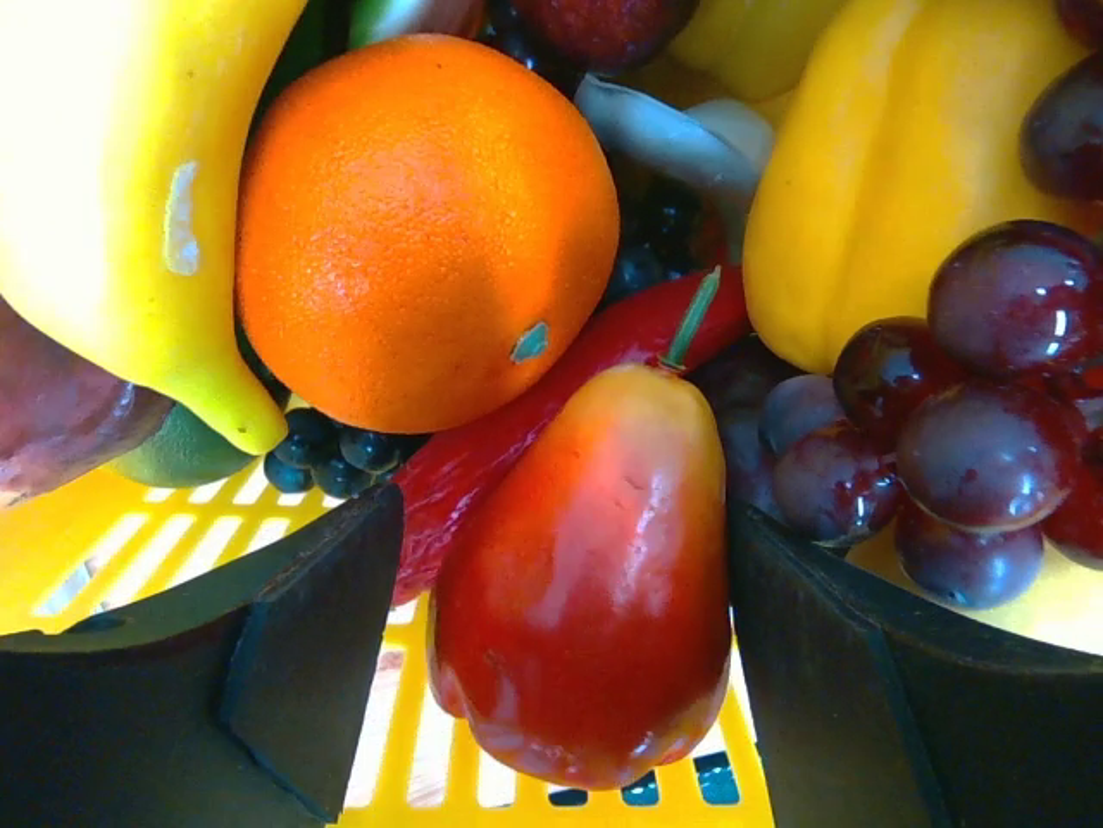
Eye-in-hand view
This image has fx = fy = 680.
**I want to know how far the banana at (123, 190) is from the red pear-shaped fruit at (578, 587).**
3.5 inches.

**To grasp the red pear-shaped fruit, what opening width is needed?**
2.2 inches.

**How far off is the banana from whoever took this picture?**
3.5 inches.

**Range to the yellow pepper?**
4.4 inches.

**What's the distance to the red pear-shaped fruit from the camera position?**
4.5 inches.

